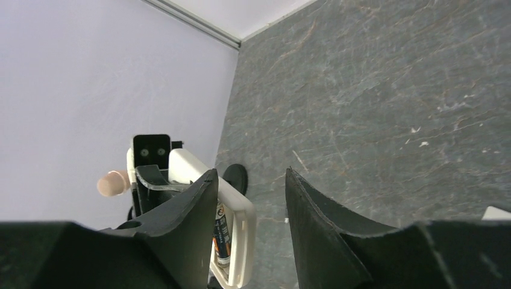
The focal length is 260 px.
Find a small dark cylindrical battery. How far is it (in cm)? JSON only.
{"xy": [220, 233], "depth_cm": 14.8}
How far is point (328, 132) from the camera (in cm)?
49.7
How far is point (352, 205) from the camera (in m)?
0.421
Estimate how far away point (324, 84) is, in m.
0.535
